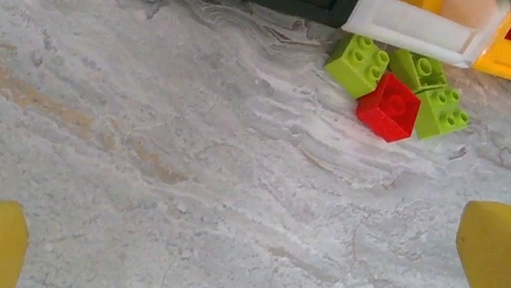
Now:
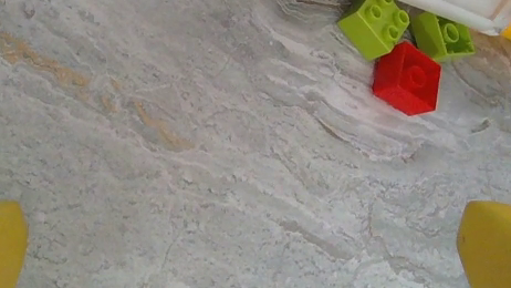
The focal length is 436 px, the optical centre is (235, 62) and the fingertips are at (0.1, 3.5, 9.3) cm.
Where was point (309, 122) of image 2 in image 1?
[293, 154]
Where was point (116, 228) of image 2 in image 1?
[117, 256]
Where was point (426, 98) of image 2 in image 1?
[405, 125]
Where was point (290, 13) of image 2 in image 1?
[274, 53]
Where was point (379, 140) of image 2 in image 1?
[361, 168]
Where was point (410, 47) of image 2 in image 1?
[390, 79]
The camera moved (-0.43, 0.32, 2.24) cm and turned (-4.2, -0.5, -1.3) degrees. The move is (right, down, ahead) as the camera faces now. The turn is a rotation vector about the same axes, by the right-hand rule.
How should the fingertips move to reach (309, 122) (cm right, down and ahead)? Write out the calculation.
In image 1: (293, 154)
Lens distortion: small, but the shift is too small to rely on once the turn is undone
Estimated depth ≈ 23.5 cm
Right of the camera = (x − centre x) × depth / focal length = (309 − 235) × 23.5 / 436 = 4.0 cm
Down from the camera = (y − centre y) × depth / focal length = (122 − 62) × 23.5 / 436 = 3.2 cm
Offset = (right, down, depth) − fingertips = (4.0, 3.2, 23.5) − (0.1, 3.5, 9.3) = (3.9, -0.3, 14.2) cm
If I closed now, would that point be between the fingertips? no
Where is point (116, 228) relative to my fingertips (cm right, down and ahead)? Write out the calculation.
In image 1: (117, 256)
Lens distortion: small
With the camera's turn undone = (117, 256) rotated by (4.2, 0.5, 1.3) degrees = (121, 216)
Parallax in y = 216 − 228 = -12 px
Pixels from centre = 216 − 62 = 154 px
Depth = (focal length × move down − pixels from centre × move ahead) / parallax = (436 × 0.32 − 154 × 2.24) / (-12) = (139.52 − 344.96) / (-12) = -205.44 / (-12) = 17.1 cm
Right of the camera = (x − centre x) × depth / focal length = (116 − 235) × 17.1 / 436 = -4.7 cm
Down from the camera = (y − centre y) × depth / focal length = (228 − 62) × 17.1 / 436 = 6.5 cm
Offset = (right, down, depth) − fingertips = (-4.7, 6.5, 17.1) − (0.1, 3.5, 9.3) = (-4.8, 3.0, 7.8) cm
If I closed now, would that point be between the fingertips? no
